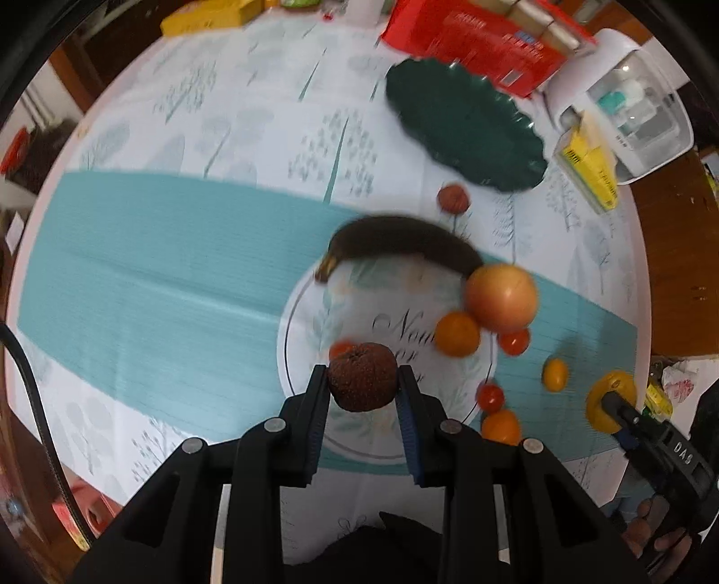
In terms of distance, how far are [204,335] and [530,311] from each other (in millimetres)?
267

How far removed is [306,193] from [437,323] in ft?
0.546

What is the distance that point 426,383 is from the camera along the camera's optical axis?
231 millimetres

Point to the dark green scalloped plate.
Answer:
[463,130]

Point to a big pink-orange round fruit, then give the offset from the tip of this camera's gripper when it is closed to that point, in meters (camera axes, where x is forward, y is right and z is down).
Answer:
(501, 297), offset (0.060, 0.110, -0.040)

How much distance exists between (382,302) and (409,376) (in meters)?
0.130

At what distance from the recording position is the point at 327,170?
0.792 ft

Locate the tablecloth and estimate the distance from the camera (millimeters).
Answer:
(148,287), 197 millimeters

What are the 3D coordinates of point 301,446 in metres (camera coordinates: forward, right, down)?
(0.073, -0.017, 0.042)

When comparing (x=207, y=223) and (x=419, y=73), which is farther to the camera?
(x=419, y=73)

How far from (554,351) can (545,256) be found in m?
0.116

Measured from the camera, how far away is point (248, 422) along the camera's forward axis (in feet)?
0.656

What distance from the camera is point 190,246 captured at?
0.209 meters

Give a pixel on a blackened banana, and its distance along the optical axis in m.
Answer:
[404,242], 0.218 m

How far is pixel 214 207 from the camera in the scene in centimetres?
21.7

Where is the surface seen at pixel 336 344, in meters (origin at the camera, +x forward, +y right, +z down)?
(0.210, -0.016, 0.030)

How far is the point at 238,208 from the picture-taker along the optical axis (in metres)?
0.221

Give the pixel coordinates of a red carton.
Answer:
[472,40]

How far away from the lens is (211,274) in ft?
0.689

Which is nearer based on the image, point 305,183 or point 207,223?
point 207,223

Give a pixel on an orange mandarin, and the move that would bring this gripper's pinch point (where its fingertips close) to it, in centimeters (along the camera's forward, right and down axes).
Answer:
(458, 334), offset (7.9, 8.0, -1.2)

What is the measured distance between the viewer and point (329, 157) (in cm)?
24.4

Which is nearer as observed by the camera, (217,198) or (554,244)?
(217,198)
